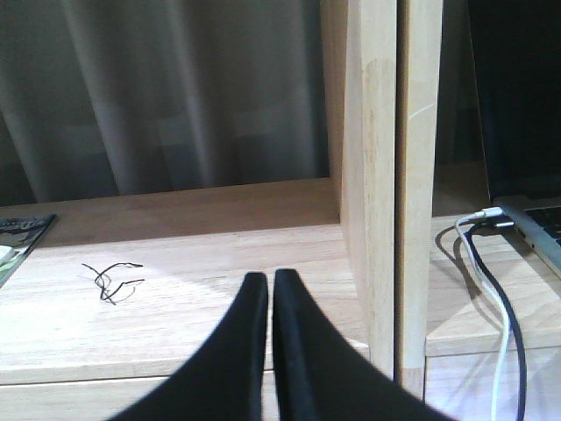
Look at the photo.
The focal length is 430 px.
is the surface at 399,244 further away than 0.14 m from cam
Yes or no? Yes.
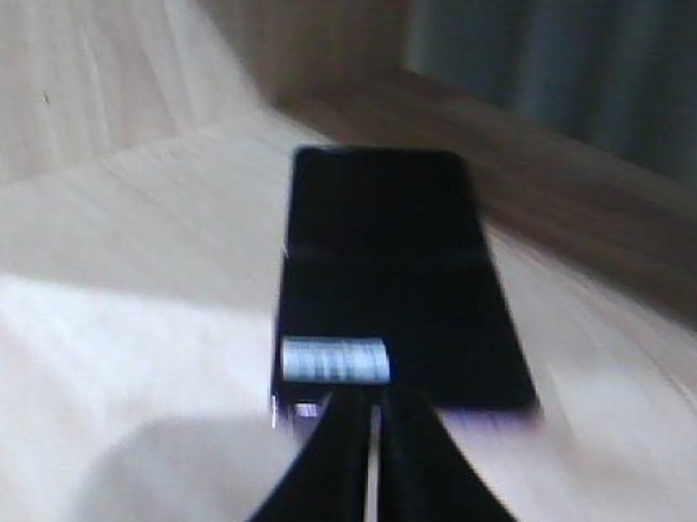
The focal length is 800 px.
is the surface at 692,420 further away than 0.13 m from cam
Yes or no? Yes.
